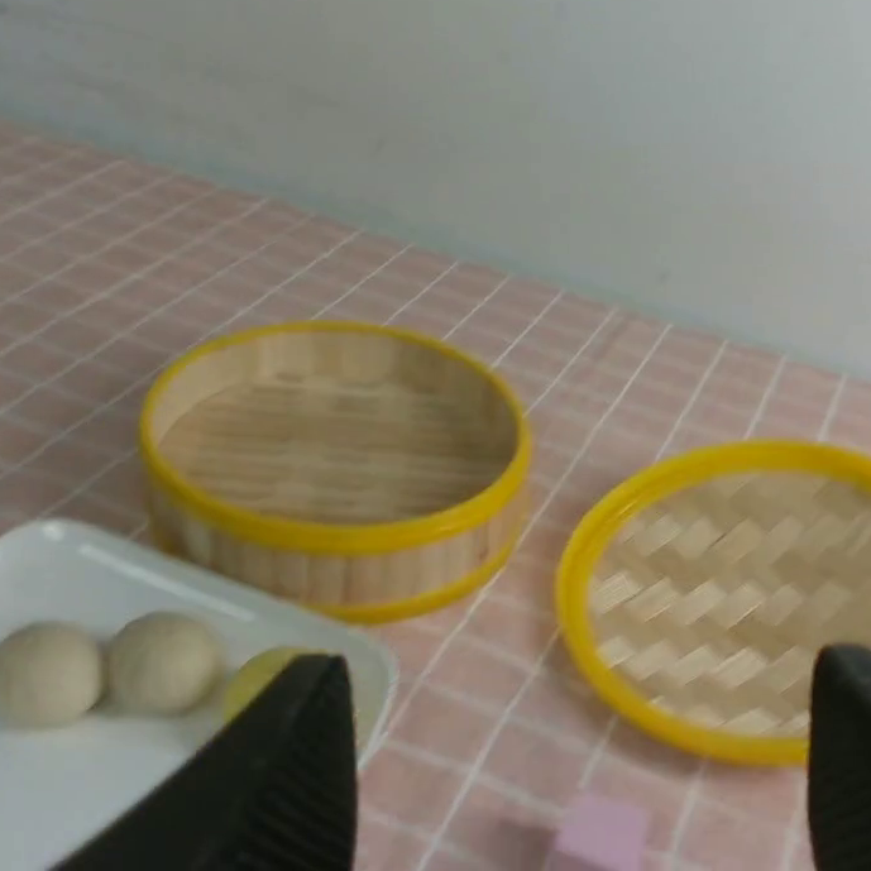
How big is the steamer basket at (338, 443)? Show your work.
Physical size ≈ 21.1 cm
Edges: (140, 446), (522, 492)
Size in pixels = √((522 - 140)² + (492 - 446)²) = 385 px
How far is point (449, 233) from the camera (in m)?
1.015
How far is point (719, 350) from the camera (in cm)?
92.1
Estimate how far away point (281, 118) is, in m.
1.017
